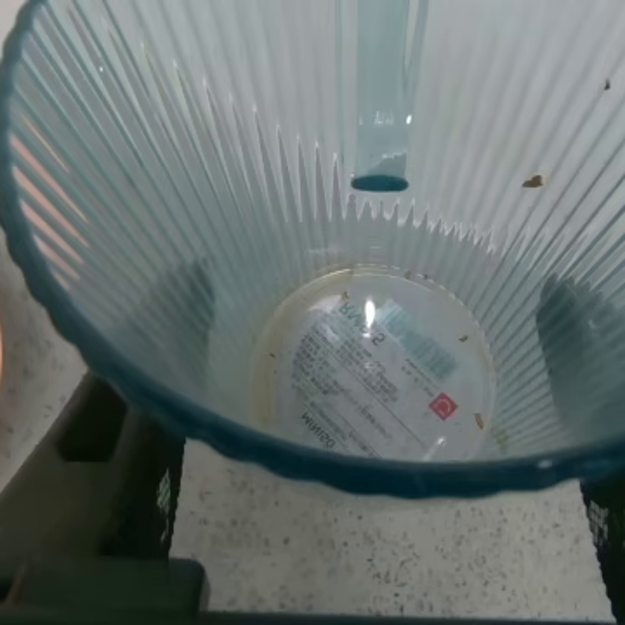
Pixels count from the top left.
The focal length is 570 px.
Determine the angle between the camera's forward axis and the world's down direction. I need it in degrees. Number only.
40
